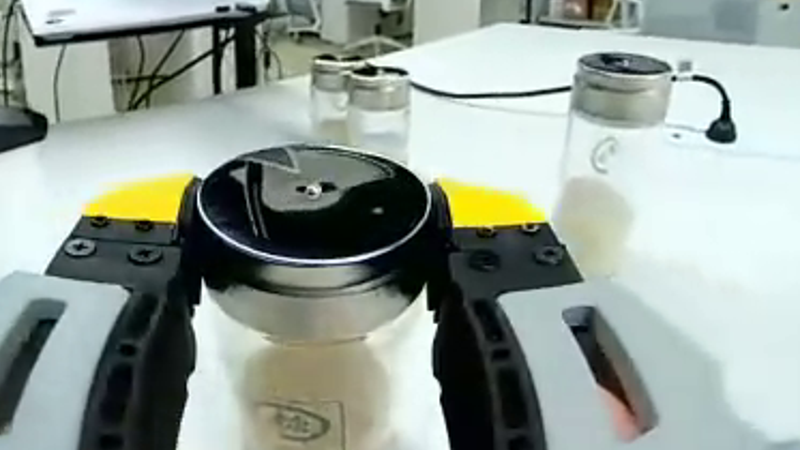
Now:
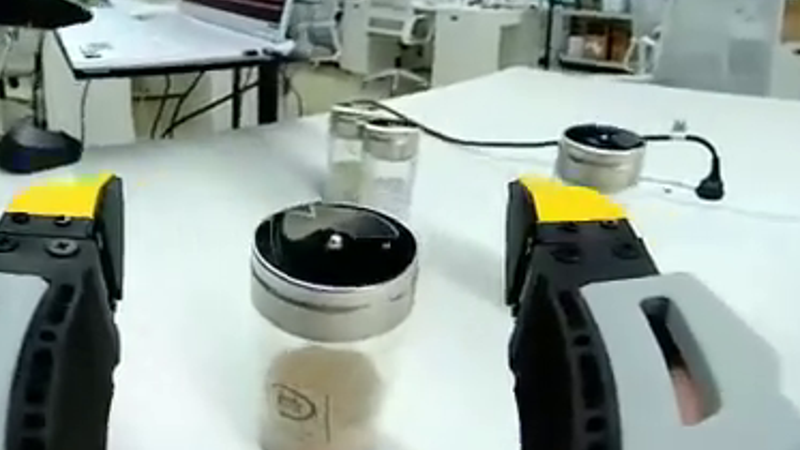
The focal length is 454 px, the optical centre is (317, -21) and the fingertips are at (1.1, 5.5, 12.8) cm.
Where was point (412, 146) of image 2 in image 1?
[403, 94]
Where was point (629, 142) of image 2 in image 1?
[652, 68]
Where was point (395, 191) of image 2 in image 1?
[387, 145]
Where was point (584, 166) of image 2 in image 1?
[606, 93]
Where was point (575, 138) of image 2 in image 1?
[593, 65]
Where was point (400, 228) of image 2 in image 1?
[402, 173]
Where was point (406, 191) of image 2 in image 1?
[400, 145]
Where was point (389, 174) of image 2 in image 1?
[379, 127]
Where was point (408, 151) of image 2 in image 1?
[399, 99]
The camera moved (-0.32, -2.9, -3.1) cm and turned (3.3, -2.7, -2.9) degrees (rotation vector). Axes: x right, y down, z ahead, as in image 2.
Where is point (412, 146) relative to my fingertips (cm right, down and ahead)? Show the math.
Same point in image 1: (403, 94)
Lens distortion: too large to triangulate
Estimated depth: about 33.9 cm
Right of the camera: about 7.6 cm
Down from the camera: about 13.3 cm
Offset = (right, down, depth) - fingertips = (7.6, 13.3, 33.9) - (1.1, 5.5, 12.8) = (6.5, 7.8, 21.1) cm
Between the fingers? no
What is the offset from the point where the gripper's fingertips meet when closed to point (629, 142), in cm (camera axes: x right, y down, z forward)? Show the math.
Same point in image 1: (652, 68)
Lens distortion: too large to triangulate
Estimated depth: about 19.8 cm
Right of the camera: about 17.6 cm
Down from the camera: about 9.1 cm
Offset = (right, down, depth) - fingertips = (17.6, 9.1, 19.8) - (1.1, 5.5, 12.8) = (16.5, 3.6, 7.0) cm
Between the fingers? no
